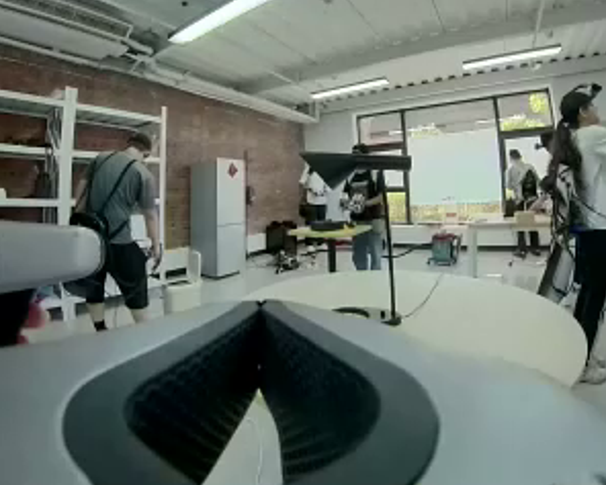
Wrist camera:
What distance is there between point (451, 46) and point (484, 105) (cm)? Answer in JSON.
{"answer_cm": 188.3}
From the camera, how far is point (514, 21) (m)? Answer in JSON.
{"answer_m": 2.269}
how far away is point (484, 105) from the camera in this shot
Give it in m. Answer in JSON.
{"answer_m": 4.113}
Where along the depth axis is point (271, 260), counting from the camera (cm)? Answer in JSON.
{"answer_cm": 429.7}
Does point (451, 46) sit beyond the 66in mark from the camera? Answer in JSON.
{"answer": true}
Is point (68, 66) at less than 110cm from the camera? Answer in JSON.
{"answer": false}
